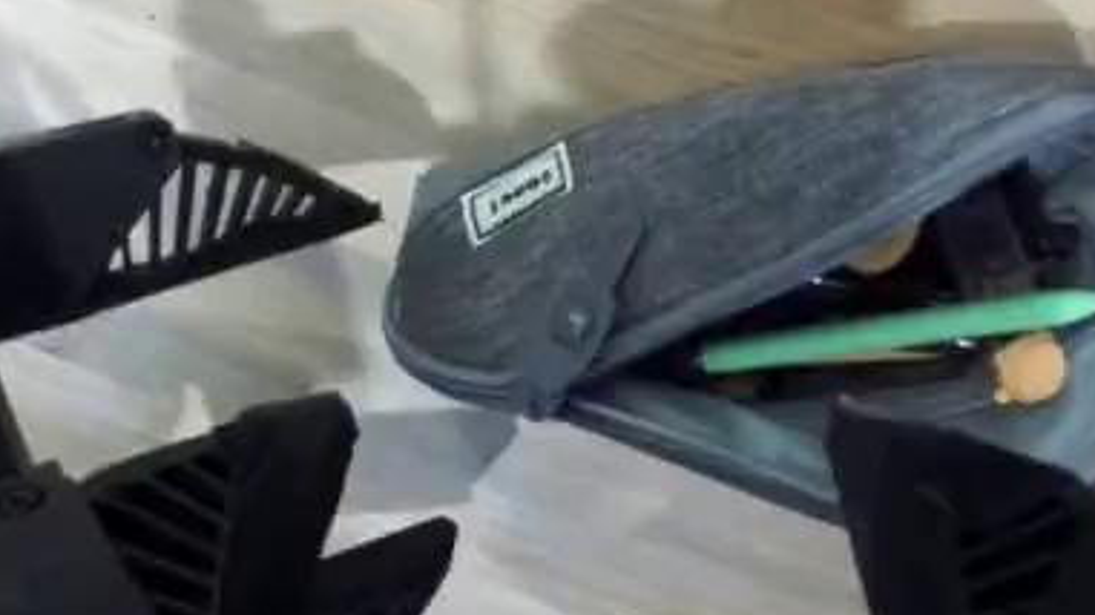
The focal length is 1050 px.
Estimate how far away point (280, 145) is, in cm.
36.0
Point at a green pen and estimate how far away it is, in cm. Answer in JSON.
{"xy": [1007, 317], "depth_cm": 29.5}
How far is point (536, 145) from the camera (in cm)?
34.9
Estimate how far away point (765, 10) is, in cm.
32.2
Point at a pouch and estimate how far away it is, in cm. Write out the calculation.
Location: (590, 251)
Edges: (766, 81), (829, 519)
Span in pixels = sqrt((829 - 766)^2 + (519 - 81)^2) = 443 px
True span ≈ 12.0 cm
Distance from the camera = focal length * true span / span in pixels = 1050 * 12.0 / 443 = 28.4 cm
